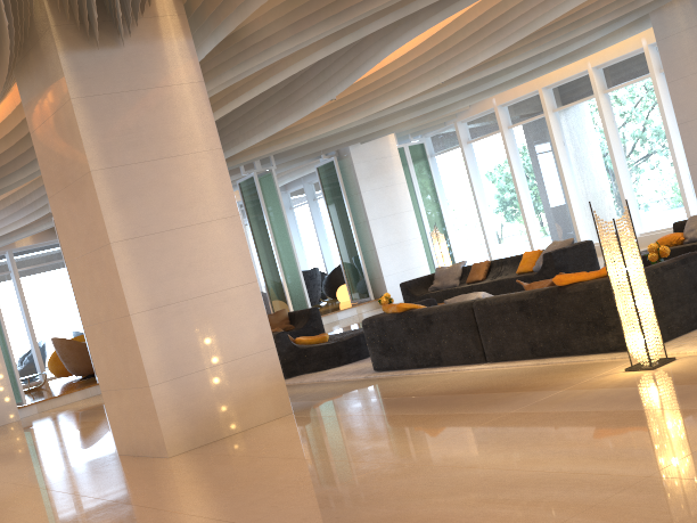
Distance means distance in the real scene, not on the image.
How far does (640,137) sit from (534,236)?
11.7ft

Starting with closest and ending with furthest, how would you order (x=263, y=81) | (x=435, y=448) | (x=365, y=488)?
(x=365, y=488) → (x=435, y=448) → (x=263, y=81)

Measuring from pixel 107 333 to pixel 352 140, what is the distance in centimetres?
1285

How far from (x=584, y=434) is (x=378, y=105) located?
12308 millimetres

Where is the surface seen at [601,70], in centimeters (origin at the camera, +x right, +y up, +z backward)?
(478, 361, -1892)

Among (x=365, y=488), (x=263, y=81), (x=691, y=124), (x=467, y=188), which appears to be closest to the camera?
(x=365, y=488)

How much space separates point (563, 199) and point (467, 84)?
3735 millimetres

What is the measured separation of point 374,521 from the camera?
4828 millimetres

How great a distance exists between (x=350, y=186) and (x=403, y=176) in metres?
1.27

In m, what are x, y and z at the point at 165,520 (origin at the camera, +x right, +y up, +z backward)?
(-1.11, -1.57, -6.15)

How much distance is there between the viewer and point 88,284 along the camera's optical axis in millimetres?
9243

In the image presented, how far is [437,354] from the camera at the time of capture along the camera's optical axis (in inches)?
374

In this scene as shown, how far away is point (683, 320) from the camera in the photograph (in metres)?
7.61

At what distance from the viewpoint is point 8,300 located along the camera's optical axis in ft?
82.1

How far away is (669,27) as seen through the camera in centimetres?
1437

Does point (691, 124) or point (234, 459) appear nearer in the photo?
point (234, 459)

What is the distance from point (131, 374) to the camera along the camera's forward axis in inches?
349

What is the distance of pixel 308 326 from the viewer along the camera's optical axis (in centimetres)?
1648

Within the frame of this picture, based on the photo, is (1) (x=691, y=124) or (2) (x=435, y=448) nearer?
(2) (x=435, y=448)

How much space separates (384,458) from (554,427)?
1085 mm

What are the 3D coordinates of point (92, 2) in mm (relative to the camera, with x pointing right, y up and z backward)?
(-1940, 1964, -7791)

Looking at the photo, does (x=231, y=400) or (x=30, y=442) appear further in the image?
(x=30, y=442)

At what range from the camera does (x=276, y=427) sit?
865 cm
